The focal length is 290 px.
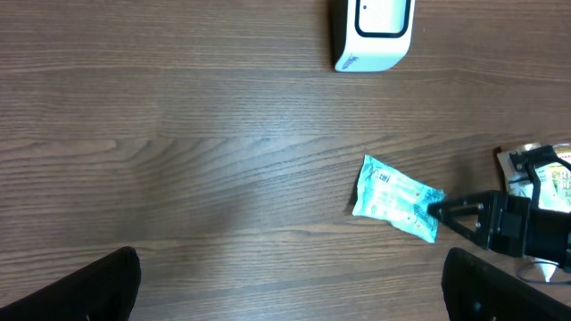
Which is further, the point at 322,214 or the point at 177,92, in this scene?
the point at 322,214

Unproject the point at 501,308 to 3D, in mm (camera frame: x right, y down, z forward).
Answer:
(50, 34, 67)

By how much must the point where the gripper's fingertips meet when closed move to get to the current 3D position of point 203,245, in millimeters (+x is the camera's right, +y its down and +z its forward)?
(-105, 73, 269)

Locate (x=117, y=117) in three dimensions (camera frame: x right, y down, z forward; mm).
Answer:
(-207, -54, 349)

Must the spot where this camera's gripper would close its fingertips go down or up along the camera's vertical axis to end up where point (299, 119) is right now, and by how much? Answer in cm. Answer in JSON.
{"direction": "up", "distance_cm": 9.2}

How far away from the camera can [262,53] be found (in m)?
0.39

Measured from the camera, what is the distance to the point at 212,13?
37.8cm

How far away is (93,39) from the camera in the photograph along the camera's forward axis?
1.137 feet

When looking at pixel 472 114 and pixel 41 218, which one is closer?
pixel 41 218

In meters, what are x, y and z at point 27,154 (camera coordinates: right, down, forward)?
(-0.298, -0.008, 0.328)

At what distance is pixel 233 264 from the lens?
37.1cm

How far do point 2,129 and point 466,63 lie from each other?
2.080ft

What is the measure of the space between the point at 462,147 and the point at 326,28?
0.918ft

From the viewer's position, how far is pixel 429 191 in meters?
0.43

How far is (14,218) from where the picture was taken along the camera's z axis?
32.3cm

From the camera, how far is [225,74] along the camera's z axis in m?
0.38

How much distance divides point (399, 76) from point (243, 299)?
1.260 feet

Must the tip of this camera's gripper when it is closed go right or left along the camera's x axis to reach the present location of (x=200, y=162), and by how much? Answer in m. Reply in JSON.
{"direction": "left", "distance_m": 0.110}

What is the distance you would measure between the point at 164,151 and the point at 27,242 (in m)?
0.18

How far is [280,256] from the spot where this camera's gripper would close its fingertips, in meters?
0.30

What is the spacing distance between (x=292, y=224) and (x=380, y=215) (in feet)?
0.42

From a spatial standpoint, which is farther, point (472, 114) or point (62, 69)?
point (472, 114)

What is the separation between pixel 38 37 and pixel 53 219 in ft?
0.70

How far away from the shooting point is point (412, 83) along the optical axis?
17.20 inches

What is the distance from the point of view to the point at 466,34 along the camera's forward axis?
461mm
